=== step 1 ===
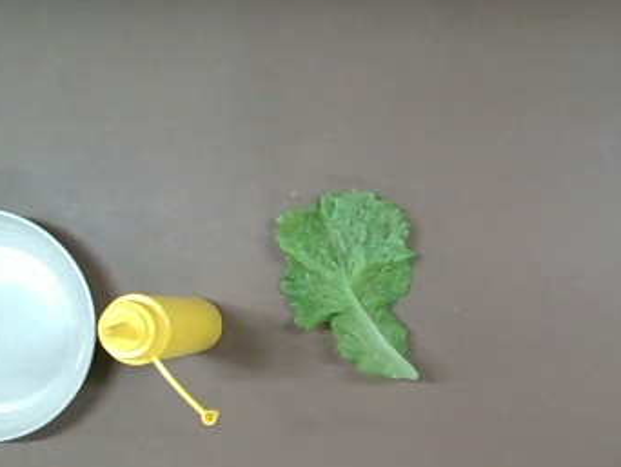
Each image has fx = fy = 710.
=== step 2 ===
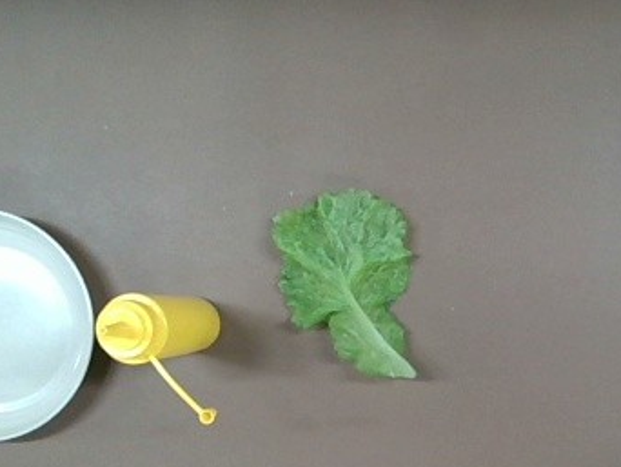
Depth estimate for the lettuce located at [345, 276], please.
approximately 580mm
